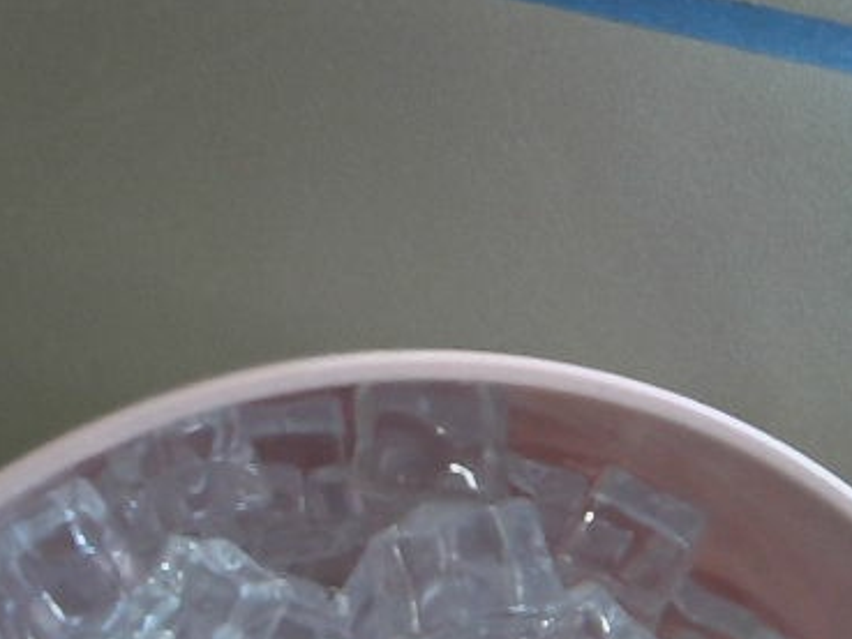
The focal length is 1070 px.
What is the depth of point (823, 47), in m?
0.24
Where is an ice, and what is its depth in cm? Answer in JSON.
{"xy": [633, 540], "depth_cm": 19.2}
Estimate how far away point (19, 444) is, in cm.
22.9
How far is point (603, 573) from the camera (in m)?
0.19
